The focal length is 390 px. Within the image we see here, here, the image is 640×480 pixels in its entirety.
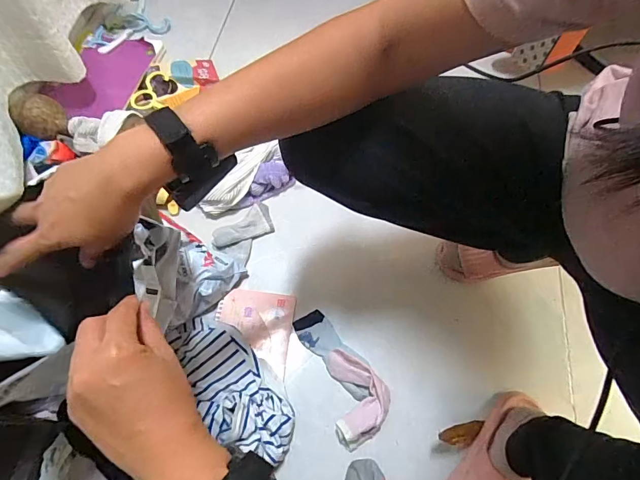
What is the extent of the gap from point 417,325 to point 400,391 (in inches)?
4.53

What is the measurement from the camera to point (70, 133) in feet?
2.602

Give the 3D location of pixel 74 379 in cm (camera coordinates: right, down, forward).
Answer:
(-16.6, 9.4, 26.7)

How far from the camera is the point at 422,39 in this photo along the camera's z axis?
0.317 meters

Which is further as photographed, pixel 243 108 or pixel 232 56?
pixel 232 56

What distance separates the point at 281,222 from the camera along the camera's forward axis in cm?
76.8

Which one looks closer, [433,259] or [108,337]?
[108,337]

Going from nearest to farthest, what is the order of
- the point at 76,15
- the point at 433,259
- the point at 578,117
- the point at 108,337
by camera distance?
the point at 108,337
the point at 578,117
the point at 433,259
the point at 76,15

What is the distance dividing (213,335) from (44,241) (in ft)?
1.149

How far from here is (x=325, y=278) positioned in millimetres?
730

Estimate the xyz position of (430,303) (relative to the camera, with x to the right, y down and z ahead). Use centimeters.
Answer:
(19.7, 11.4, 70.1)

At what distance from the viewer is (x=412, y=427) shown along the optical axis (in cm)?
61.5

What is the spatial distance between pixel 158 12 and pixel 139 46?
0.167m

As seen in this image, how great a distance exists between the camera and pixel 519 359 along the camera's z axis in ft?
2.155

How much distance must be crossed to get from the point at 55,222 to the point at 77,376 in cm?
13.3

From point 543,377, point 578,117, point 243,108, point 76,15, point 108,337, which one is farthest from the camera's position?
point 76,15

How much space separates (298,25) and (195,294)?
93.3 centimetres

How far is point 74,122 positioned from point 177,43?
1.326 ft

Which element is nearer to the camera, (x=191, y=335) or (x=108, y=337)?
(x=108, y=337)

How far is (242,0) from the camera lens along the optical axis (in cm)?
110.9

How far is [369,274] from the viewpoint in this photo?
2.420ft

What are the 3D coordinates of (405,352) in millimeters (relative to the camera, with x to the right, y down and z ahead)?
(145, 191, 668)

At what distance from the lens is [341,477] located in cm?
59.4
